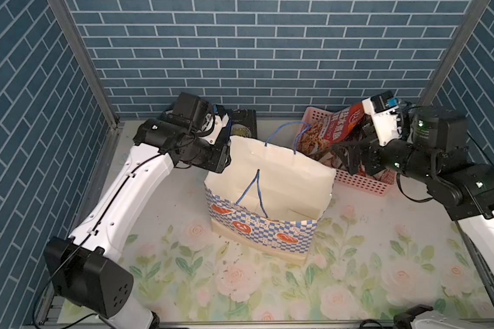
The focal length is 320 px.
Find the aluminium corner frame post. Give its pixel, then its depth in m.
(65, 9), 0.920 m
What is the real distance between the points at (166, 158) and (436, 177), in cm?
41.4
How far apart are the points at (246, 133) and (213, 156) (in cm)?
48.6
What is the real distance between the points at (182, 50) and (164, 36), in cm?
6.9
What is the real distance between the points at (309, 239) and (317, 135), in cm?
42.4
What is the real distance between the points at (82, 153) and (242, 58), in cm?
62.2
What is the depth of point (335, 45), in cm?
103.4
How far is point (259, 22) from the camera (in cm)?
97.1
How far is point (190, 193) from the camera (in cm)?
102.4
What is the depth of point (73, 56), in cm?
101.6
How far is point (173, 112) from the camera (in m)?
0.60
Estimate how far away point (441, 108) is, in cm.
49.4
